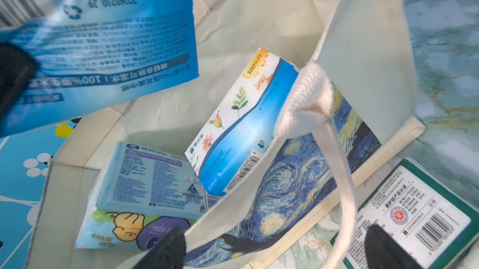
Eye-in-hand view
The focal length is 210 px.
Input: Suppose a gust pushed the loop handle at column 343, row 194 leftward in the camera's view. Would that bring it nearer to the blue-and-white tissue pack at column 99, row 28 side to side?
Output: Yes
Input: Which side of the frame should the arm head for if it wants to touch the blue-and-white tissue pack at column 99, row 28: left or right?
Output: Left
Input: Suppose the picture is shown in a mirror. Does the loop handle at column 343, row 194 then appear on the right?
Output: No
